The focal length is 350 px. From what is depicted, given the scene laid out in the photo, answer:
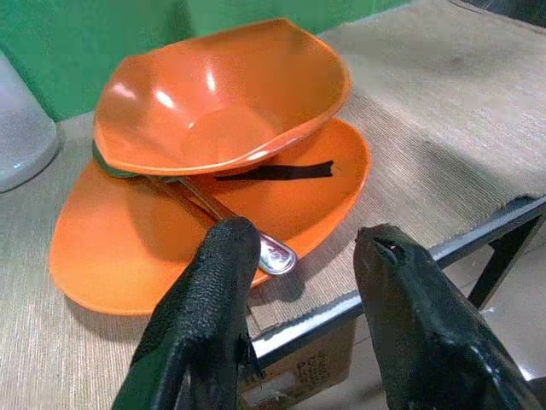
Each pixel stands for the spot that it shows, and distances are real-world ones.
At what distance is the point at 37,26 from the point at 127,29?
0.077 metres

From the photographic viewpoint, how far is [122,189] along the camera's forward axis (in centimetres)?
26.6

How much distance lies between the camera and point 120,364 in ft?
0.604

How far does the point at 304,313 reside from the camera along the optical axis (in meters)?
0.189

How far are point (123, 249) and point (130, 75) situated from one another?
0.503 ft

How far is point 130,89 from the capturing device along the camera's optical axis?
28.4 centimetres

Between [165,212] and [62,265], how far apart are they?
0.071 meters

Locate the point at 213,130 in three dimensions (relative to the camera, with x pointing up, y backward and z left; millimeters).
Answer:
(66, -298, 52)

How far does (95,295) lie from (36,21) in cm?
27.7

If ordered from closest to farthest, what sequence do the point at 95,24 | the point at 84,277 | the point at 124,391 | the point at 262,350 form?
the point at 124,391 → the point at 262,350 → the point at 84,277 → the point at 95,24

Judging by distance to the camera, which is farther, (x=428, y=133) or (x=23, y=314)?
(x=428, y=133)

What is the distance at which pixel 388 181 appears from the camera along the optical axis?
24.4cm

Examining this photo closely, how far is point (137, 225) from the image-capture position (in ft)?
0.792

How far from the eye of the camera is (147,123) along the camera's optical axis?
0.280m

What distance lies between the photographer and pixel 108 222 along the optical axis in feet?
0.800

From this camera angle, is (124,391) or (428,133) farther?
(428,133)

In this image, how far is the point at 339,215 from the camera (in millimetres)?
213

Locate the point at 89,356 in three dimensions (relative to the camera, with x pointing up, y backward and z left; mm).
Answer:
(-82, -189, 102)

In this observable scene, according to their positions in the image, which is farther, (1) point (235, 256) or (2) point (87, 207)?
(2) point (87, 207)

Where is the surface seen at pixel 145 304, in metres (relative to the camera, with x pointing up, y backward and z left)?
(-0.054, -0.191, 0.071)

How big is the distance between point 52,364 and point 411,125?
0.976 feet

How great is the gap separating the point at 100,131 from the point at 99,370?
148 millimetres

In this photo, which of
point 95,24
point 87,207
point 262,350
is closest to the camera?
point 262,350
